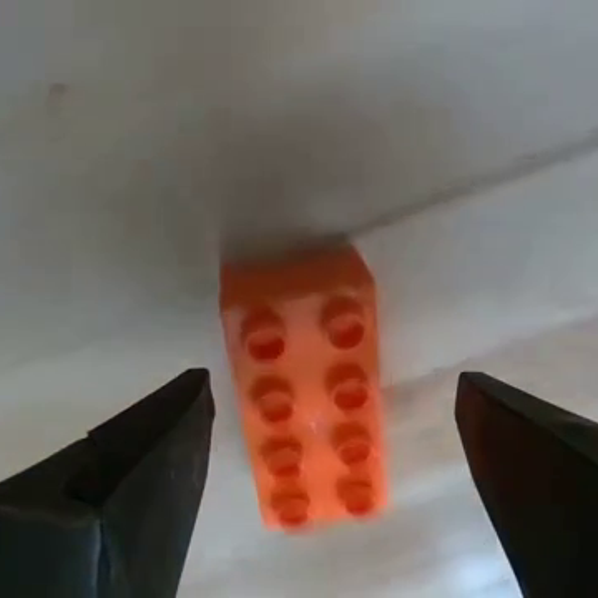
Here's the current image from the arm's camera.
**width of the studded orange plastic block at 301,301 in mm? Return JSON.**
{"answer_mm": 30}

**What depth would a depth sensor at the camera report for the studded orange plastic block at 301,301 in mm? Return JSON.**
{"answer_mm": 107}

